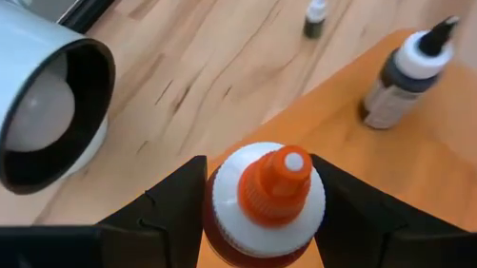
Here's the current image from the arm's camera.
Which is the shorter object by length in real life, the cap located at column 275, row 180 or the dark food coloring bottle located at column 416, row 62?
The cap
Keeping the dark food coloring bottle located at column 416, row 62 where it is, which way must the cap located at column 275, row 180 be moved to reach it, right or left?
Right
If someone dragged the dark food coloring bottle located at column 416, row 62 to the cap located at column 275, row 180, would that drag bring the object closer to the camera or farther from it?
Closer
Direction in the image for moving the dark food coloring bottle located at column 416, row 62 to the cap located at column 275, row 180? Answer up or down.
Down
